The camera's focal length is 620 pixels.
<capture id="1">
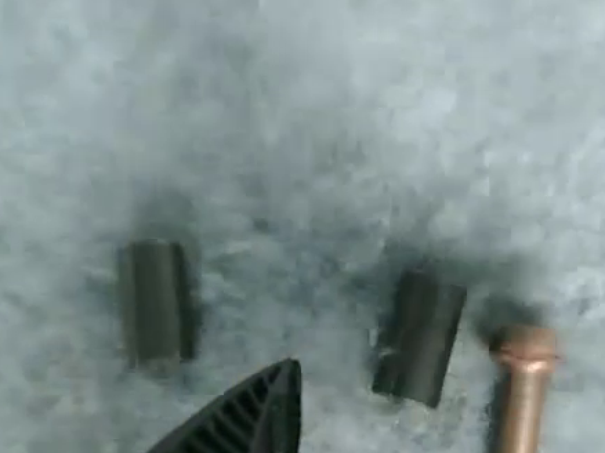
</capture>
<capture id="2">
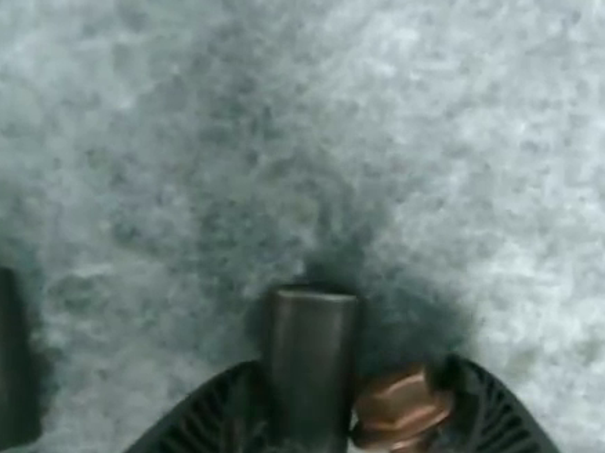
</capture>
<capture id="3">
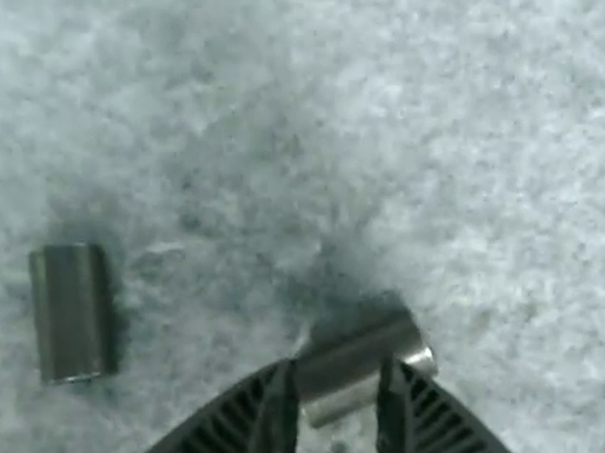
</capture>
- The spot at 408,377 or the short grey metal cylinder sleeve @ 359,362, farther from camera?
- the short grey metal cylinder sleeve @ 359,362
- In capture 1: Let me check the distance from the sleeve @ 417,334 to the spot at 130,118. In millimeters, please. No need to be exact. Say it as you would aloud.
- one hundred eight millimetres
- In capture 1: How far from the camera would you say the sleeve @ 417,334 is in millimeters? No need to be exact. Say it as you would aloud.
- one hundred fifty-four millimetres
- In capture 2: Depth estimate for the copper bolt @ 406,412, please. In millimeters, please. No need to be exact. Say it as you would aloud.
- one hundred three millimetres
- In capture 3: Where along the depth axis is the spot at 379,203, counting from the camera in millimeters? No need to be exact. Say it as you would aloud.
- one hundred sixty-two millimetres
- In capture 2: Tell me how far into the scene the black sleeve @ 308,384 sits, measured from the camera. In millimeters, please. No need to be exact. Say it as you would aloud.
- one hundred four millimetres
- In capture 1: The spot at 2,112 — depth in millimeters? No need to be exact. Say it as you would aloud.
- two hundred two millimetres
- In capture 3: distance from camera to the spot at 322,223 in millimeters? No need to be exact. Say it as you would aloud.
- one hundred sixty-three millimetres
